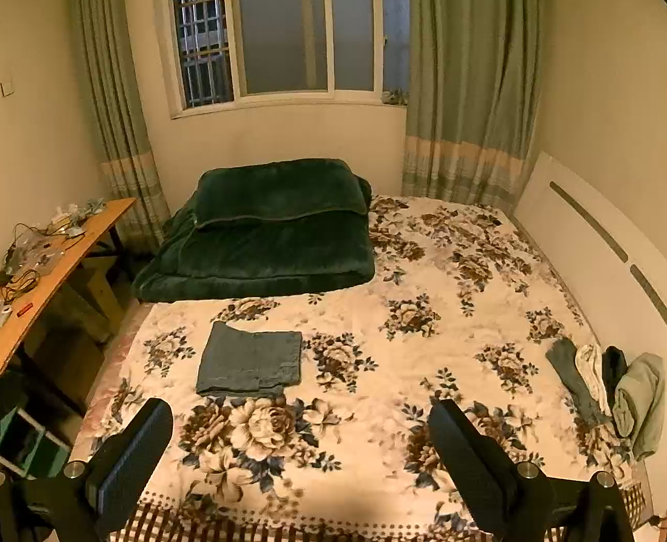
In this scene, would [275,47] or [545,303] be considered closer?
[545,303]

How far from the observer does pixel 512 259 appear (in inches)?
52.06

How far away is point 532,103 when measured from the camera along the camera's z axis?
1.420 m

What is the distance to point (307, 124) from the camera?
174.3cm

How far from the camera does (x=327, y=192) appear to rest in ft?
4.021

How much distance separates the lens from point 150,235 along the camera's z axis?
196.5 centimetres

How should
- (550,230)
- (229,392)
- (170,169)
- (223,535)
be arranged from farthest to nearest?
1. (170,169)
2. (550,230)
3. (229,392)
4. (223,535)

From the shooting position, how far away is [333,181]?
1.261 m

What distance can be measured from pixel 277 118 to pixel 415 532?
1973 millimetres

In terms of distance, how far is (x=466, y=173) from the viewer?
1764 millimetres

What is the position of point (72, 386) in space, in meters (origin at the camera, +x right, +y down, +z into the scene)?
(-1.270, 0.532, 1.079)

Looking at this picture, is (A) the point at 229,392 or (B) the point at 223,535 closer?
(B) the point at 223,535

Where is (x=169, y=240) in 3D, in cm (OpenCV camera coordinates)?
(-64.3, -13.5, 113.1)

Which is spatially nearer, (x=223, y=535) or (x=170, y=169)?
(x=223, y=535)

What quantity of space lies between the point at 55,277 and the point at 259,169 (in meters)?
0.960

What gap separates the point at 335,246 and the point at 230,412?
2.184 feet

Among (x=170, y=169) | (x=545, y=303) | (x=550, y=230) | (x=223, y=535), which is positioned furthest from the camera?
(x=170, y=169)

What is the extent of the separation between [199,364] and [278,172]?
829 mm

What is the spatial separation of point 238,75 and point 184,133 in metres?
0.505

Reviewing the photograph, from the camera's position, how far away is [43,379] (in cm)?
77.6

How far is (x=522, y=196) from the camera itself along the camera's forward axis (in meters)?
1.714

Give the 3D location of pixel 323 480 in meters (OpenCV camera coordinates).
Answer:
(-0.011, 0.466, 0.598)

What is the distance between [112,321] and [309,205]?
4.361ft
